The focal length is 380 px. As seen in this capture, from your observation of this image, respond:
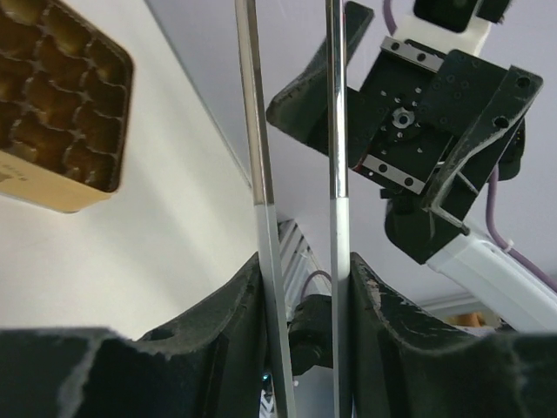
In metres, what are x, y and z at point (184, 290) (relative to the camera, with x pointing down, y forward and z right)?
(0.100, 0.472, -0.114)

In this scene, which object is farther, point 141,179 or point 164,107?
point 164,107

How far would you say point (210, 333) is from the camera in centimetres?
7.4

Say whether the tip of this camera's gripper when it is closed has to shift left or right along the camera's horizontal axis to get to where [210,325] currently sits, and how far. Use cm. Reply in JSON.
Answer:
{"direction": "left", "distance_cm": 2.6}

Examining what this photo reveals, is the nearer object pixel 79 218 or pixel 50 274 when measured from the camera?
pixel 50 274

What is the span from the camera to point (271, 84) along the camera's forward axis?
26.21 inches

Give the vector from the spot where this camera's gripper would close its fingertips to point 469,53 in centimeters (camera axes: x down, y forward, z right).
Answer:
(-12.6, 9.6, 11.9)

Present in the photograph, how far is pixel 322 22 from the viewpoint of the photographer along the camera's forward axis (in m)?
0.59

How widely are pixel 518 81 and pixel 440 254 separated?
0.18m

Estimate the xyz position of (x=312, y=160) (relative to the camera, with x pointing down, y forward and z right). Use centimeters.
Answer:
(-9.2, 71.6, 6.5)

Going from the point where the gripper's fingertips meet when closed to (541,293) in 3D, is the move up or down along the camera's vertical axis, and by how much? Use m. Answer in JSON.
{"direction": "down", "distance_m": 0.064}

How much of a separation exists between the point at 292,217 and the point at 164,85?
1.182 feet

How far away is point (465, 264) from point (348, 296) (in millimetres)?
293

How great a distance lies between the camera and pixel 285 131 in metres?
0.21

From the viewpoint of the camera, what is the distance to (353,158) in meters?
0.25

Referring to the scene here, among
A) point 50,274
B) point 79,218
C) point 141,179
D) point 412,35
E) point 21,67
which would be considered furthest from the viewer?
point 141,179

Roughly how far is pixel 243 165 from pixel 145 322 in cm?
35.9

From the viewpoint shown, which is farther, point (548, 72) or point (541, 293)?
point (548, 72)

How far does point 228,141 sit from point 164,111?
0.18 metres

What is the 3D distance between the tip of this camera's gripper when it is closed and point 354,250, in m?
0.66

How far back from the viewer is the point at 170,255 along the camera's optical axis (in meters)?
0.47

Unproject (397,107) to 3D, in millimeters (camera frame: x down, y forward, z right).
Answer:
(-69, 250, 81)

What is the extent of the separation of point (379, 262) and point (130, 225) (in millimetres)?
524

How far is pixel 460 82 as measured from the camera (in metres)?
0.23

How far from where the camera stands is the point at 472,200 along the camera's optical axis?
22.6 centimetres

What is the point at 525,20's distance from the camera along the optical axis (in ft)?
1.65

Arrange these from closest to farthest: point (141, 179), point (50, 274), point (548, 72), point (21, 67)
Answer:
point (21, 67)
point (50, 274)
point (141, 179)
point (548, 72)
